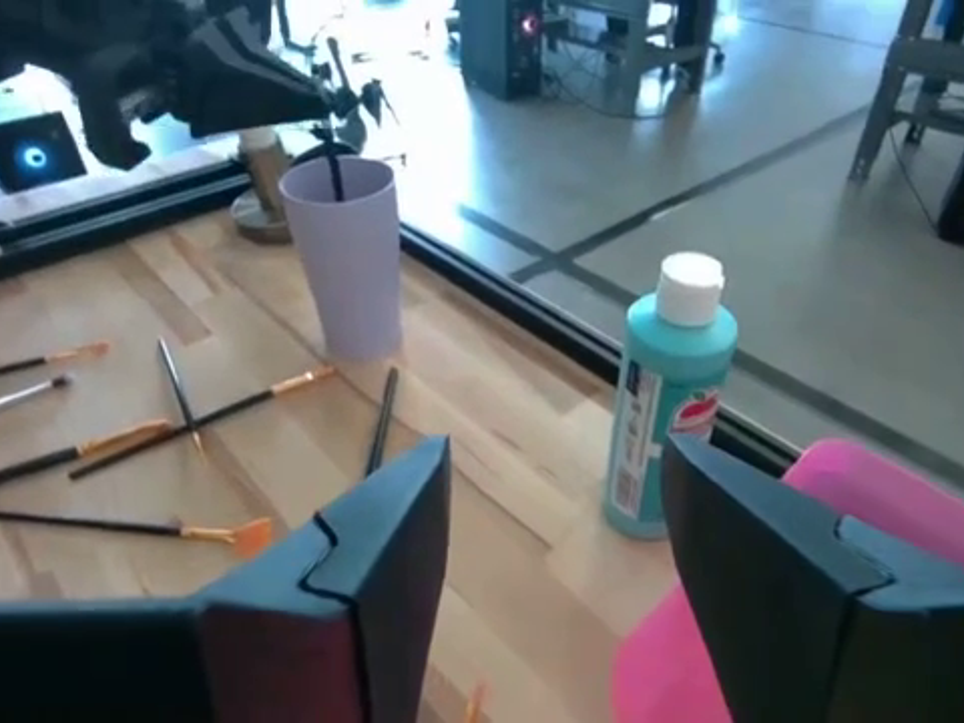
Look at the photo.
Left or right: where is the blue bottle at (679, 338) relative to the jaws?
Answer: right
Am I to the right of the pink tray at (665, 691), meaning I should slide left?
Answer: Nope.
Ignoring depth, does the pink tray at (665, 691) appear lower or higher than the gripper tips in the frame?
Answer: Lower.
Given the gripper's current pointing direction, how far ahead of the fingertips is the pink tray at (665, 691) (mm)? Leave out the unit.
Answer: 130
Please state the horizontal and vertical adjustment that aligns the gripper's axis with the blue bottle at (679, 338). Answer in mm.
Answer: right: 64, down: 38
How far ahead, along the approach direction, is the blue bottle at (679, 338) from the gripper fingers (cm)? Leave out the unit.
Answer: 17
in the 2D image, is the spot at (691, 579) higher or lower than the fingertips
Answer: Lower.
